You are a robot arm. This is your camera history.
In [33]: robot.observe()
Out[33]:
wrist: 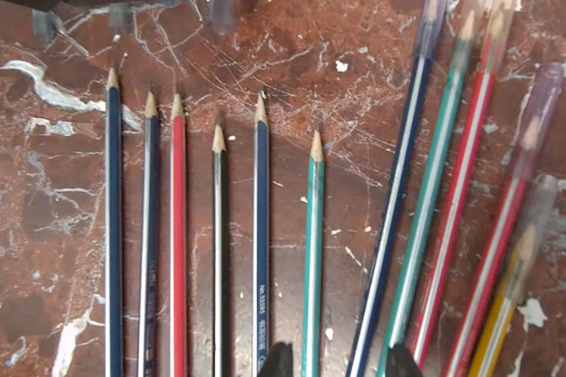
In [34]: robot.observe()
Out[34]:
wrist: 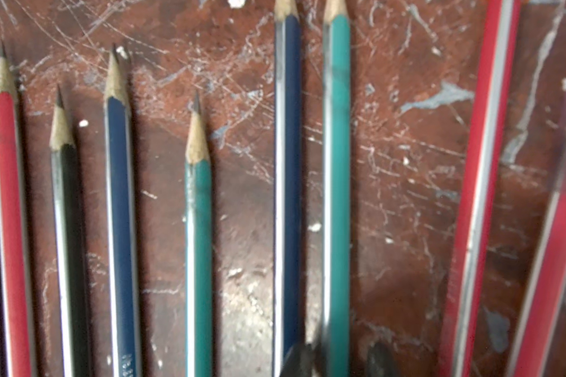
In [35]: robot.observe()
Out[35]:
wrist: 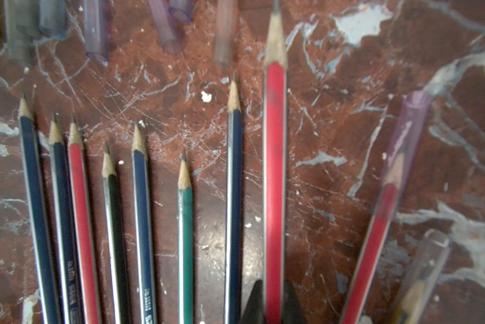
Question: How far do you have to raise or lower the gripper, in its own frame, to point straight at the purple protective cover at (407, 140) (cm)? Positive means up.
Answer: 6.3

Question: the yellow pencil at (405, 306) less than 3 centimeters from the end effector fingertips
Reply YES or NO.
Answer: NO

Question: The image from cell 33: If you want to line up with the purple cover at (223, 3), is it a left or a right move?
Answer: left

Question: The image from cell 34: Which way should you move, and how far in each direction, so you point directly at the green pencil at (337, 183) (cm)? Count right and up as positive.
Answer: [0.0, 3.6]

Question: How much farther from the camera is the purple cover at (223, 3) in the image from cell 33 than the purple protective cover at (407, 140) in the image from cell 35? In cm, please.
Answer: 11.9

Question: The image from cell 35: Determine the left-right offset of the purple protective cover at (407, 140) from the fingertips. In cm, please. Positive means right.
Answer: 5.6

